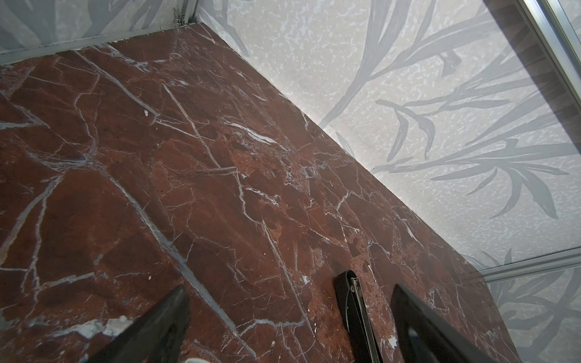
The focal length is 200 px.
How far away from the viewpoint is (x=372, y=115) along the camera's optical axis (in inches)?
20.40

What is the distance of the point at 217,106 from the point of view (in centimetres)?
33.3

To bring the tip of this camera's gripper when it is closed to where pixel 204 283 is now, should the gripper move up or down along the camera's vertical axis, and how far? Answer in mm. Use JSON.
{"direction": "down", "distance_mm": 42}

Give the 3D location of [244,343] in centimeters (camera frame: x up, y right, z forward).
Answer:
(-14.3, -4.3, 19.2)

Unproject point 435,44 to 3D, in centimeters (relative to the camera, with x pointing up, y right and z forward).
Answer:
(25.6, 29.3, 40.9)

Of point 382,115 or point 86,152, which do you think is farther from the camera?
point 382,115

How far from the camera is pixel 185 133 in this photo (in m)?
0.27

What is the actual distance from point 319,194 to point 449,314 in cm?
39.1

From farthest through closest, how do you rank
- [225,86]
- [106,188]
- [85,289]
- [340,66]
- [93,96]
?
[340,66] > [225,86] > [93,96] > [106,188] > [85,289]

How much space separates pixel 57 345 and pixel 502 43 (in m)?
0.70

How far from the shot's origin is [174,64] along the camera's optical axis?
0.32 m

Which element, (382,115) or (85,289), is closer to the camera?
(85,289)

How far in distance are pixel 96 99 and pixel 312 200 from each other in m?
0.31

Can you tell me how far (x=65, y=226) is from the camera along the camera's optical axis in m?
0.16

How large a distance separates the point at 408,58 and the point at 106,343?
0.59 m

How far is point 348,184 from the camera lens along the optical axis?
462 mm

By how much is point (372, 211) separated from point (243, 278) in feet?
1.12

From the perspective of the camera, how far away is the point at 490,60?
15.94 inches

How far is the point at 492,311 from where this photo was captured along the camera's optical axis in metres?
0.60

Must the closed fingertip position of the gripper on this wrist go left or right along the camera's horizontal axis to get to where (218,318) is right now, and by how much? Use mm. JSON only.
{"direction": "left", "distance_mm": 65}

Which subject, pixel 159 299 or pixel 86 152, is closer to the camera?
pixel 159 299

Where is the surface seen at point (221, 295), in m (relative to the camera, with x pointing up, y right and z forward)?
(-0.106, -0.067, 0.200)

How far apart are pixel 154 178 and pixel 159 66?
0.597ft

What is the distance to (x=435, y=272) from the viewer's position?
1.654ft

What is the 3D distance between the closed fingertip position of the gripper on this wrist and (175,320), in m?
0.05

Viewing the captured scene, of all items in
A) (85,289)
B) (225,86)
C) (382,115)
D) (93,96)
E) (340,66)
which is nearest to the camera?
(85,289)

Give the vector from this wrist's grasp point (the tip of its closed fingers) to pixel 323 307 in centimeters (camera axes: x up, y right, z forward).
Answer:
(-10.3, 4.5, 17.1)
